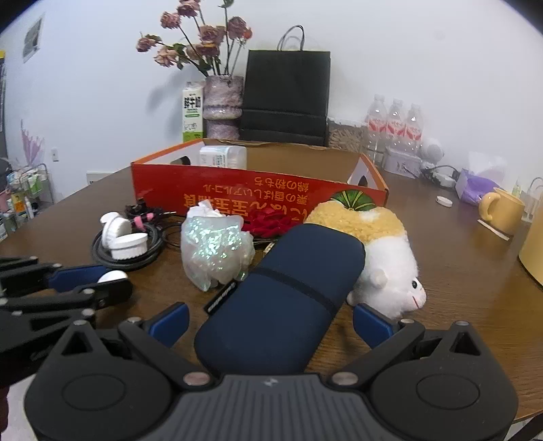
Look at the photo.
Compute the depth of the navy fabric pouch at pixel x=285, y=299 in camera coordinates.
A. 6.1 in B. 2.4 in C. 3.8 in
A. 6.1 in

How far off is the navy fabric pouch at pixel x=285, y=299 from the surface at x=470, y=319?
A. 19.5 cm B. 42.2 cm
A. 19.5 cm

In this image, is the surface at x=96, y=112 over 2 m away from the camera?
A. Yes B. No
B. No

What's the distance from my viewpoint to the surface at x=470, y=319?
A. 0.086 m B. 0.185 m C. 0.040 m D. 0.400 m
B. 0.185 m

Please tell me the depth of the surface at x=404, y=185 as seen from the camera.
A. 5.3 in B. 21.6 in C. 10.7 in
B. 21.6 in

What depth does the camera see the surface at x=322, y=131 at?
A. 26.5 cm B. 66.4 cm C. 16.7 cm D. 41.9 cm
B. 66.4 cm

